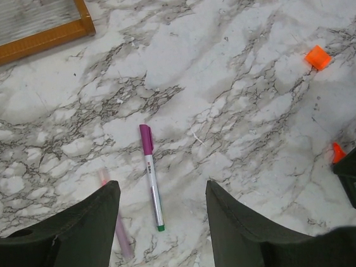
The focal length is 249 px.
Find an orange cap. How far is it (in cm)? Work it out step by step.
Location: (318, 56)
Edges: (309, 51), (326, 66)
Span in pixels = √((326 − 309)² + (66 − 51)²) = 23 px
Physical span ≈ 3.4 cm
Distance from the camera = focal length × physical span / span in pixels = 249 × 3.4 / 23 = 36.8 cm
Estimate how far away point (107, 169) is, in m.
0.33
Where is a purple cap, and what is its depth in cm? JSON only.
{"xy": [145, 135], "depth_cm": 32.8}
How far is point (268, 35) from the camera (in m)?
0.38
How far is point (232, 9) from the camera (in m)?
0.38
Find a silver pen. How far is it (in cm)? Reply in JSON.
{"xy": [153, 190], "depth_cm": 32.7}
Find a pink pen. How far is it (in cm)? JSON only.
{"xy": [120, 229], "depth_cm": 31.5}
